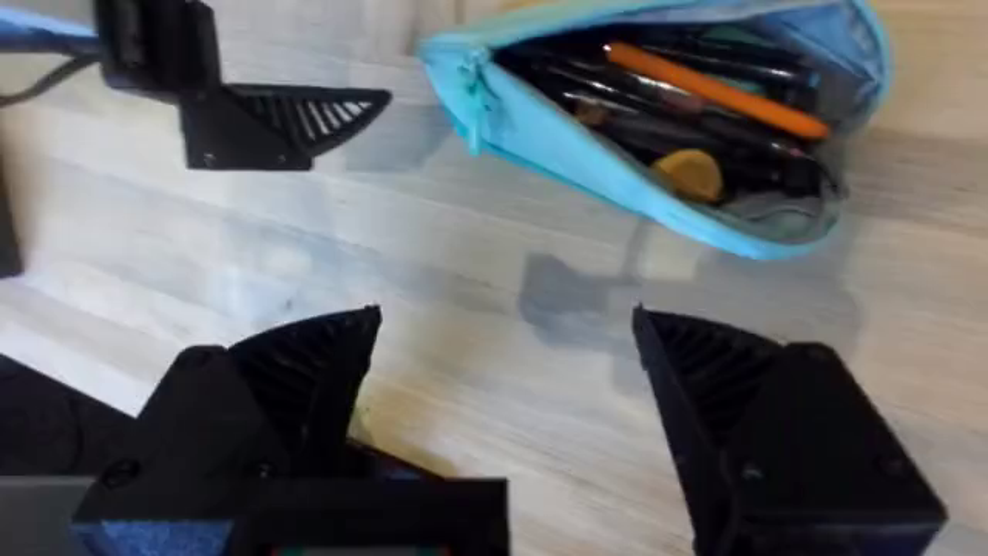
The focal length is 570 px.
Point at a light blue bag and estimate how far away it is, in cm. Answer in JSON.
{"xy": [513, 124], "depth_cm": 30.2}
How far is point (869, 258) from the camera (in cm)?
29.8
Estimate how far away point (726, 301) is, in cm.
32.7
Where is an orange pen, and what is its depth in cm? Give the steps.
Position in the image: (629, 56)
Edges: (605, 47), (827, 134)
Size in the image = sqrt((827 - 605)**2 + (134 - 47)**2) = 238 px
Real size ~ 11.4 cm
Distance from the camera = focal length * real size / size in the image = 570 * 11.4 / 238 = 27.3 cm
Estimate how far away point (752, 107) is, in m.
0.273
